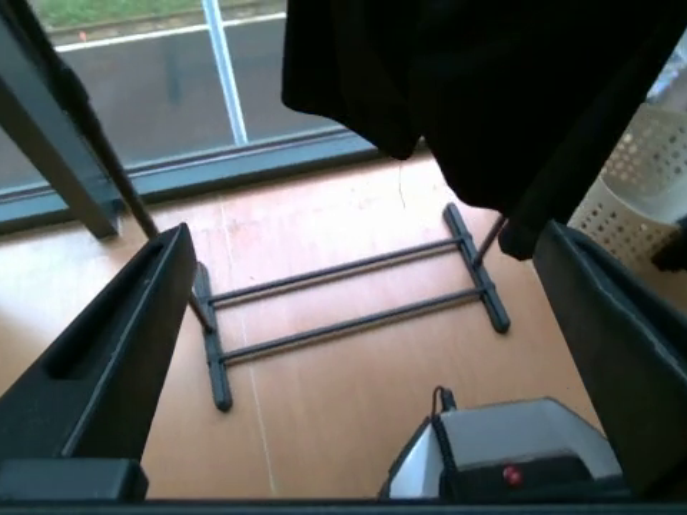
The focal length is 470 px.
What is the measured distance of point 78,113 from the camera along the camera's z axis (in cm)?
50.5

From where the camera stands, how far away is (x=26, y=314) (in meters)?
1.247

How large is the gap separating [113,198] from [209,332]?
0.524 meters

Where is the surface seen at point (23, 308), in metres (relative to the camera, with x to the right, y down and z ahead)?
(-0.883, 0.140, 1.254)

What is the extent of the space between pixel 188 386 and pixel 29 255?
64.2 cm

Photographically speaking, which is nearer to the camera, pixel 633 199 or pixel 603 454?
pixel 603 454

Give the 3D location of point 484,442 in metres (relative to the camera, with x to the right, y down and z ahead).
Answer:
(0.277, 0.367, 0.923)

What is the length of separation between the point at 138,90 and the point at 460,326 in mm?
1057

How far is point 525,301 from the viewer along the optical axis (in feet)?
4.435

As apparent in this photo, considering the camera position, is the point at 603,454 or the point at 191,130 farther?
the point at 191,130

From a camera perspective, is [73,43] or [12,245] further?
[12,245]

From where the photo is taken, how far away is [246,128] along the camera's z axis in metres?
1.397

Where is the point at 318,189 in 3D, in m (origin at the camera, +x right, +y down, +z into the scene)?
(-0.084, -0.222, 1.527)

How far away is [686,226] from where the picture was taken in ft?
3.620

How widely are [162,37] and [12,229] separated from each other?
763 millimetres

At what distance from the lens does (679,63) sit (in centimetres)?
131.1

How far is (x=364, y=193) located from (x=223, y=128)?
481 millimetres

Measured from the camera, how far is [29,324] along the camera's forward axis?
48.57 inches

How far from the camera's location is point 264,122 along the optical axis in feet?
4.584

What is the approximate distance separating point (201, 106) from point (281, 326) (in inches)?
25.50

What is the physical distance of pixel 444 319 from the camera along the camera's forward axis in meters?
1.308
